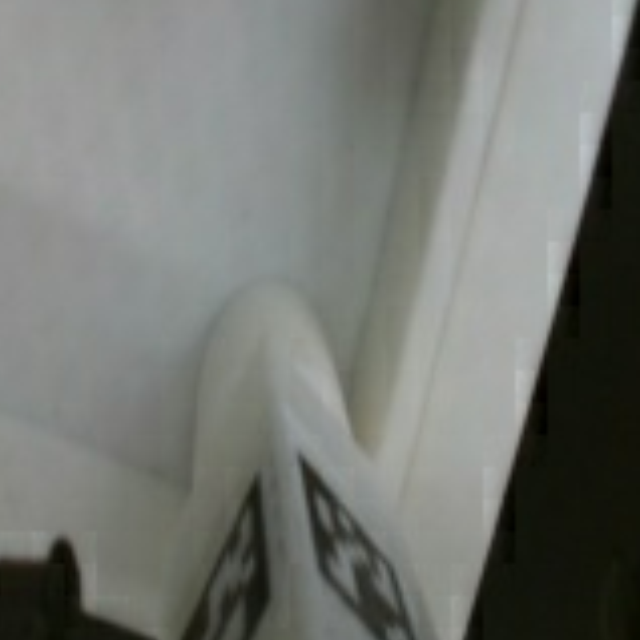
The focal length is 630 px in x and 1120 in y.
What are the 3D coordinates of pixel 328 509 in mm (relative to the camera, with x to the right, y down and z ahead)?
(1, 16, 96)

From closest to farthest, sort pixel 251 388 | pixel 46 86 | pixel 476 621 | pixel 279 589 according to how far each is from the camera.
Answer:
pixel 279 589 → pixel 251 388 → pixel 46 86 → pixel 476 621

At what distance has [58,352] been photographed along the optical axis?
14.6 centimetres

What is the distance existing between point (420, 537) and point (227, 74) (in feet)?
0.23

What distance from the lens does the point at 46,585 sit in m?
0.08

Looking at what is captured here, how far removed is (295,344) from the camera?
140mm

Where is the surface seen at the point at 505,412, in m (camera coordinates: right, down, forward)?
(0.039, 0.011, 0.136)

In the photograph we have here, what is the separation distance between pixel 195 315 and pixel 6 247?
1.67 inches

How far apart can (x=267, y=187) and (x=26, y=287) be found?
0.06 meters

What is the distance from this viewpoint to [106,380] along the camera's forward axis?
0.15 m

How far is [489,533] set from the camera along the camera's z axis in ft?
0.47

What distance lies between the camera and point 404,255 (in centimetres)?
13.7

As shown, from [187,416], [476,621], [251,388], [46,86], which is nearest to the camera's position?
[251,388]

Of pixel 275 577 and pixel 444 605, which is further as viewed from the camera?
pixel 444 605

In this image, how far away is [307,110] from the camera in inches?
5.62

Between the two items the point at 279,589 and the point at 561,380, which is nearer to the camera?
the point at 279,589

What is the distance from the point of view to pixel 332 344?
0.15m

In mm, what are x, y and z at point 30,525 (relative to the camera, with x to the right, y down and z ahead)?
(-60, 24, 130)

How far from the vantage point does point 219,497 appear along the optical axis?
0.10 meters

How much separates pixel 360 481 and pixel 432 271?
0.098 feet

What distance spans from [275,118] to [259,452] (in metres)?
0.06

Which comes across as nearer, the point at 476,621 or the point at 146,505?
the point at 146,505

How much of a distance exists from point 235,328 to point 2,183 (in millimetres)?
54
